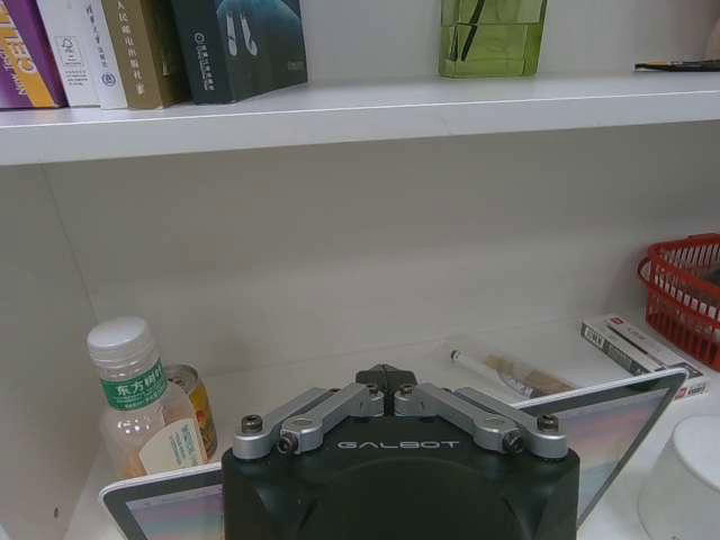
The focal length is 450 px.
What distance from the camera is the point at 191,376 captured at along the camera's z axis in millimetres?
438

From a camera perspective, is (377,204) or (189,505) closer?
(189,505)

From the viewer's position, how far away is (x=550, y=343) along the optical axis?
24.24 inches

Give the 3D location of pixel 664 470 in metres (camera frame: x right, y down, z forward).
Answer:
(0.242, 0.155, 0.354)

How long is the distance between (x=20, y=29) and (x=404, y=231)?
39.2 centimetres

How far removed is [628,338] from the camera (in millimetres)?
585

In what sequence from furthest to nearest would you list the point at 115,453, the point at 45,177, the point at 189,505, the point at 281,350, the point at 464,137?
1. the point at 281,350
2. the point at 464,137
3. the point at 45,177
4. the point at 115,453
5. the point at 189,505

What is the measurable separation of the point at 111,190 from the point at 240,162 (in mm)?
132

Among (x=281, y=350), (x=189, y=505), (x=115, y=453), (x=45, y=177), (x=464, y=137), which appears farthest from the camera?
(x=281, y=350)

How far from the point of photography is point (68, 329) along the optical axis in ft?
1.431

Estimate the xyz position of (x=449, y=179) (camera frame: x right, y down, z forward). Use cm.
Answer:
(10.3, -11.6, 52.5)

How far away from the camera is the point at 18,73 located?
248mm

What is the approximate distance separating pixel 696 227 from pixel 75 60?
2.513 feet

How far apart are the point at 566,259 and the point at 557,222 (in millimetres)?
62

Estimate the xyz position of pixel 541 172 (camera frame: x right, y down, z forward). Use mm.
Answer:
(222, -130, 548)

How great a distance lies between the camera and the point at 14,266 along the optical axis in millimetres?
359

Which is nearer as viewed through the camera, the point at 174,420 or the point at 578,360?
the point at 174,420

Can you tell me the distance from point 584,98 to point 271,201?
1.076ft

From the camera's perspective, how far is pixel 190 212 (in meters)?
0.476

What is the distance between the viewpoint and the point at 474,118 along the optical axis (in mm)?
250

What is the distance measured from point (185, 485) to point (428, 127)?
215 millimetres

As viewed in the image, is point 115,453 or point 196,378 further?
point 196,378

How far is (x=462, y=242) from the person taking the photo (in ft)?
1.862
